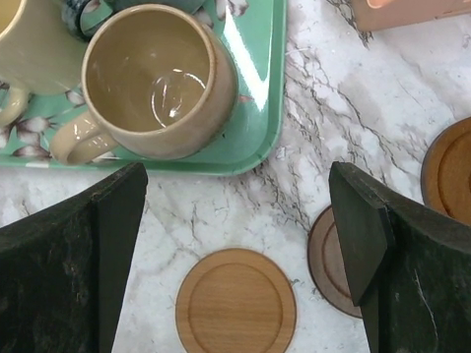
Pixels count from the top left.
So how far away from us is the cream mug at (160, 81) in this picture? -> 0.305 metres.
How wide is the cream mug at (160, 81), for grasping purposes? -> 0.093 metres.
